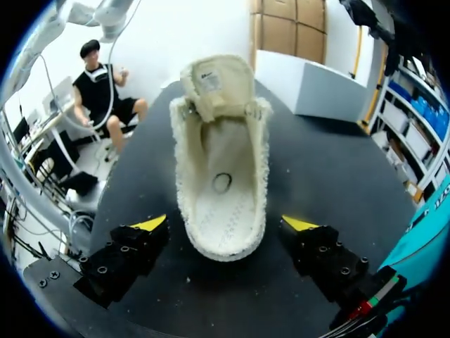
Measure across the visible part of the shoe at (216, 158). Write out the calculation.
Real size ≈ 7.9 cm
Opposite edges: (176, 162), (268, 154)
Apparent size = sqrt((268 - 176)^2 + (162 - 154)^2) = 92 px
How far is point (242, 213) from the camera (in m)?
0.142
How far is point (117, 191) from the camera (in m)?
0.176
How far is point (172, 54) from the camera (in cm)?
106.6
